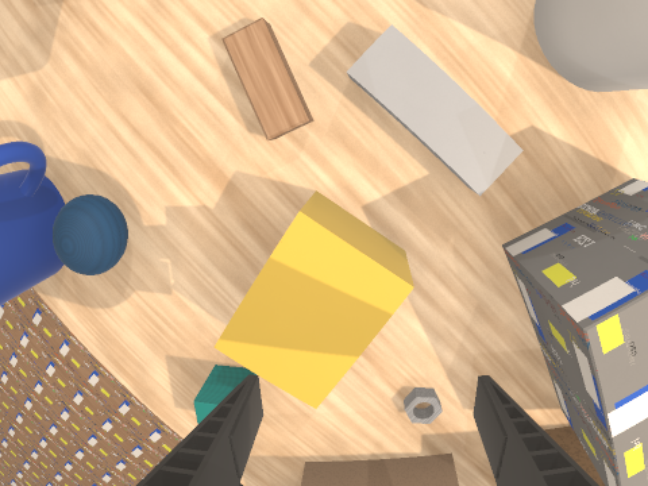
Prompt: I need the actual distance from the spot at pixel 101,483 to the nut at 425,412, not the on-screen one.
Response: ~202.3 centimetres

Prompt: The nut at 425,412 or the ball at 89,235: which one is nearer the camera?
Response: the ball

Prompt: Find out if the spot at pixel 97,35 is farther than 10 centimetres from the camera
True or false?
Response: true

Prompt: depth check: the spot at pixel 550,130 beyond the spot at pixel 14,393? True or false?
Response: false

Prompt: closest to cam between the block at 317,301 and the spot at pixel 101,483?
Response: the block at 317,301

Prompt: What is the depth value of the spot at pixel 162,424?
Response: ~145.7 centimetres

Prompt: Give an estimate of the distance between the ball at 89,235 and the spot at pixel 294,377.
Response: ~12.0 centimetres

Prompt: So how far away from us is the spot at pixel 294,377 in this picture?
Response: ~18.8 centimetres

